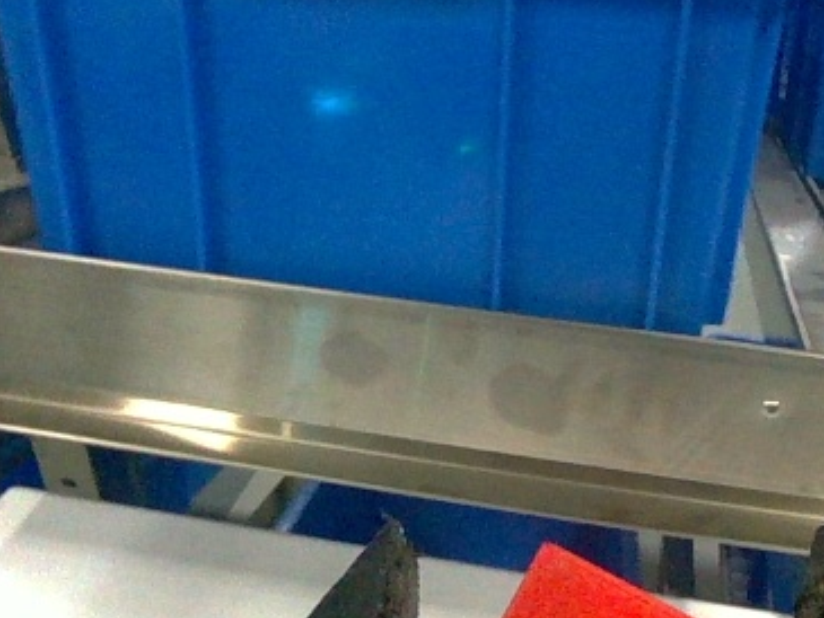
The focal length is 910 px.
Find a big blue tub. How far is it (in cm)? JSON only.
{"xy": [418, 102], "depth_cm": 36.3}
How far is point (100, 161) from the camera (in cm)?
39.9
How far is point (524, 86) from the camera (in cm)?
35.4
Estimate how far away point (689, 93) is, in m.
0.347
